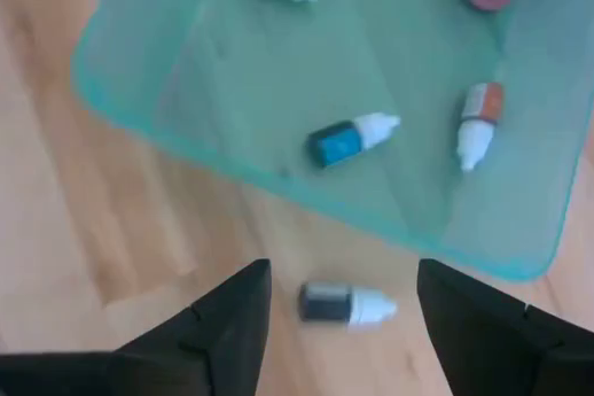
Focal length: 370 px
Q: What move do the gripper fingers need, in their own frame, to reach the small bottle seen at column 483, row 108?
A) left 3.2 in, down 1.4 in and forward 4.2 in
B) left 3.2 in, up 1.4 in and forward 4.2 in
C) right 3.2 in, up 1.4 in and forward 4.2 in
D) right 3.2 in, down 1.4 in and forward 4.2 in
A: C
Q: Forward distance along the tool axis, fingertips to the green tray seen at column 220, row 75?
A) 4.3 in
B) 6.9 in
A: A
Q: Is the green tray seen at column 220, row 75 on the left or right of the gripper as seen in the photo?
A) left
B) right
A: A
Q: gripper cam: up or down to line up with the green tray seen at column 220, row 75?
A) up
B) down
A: A
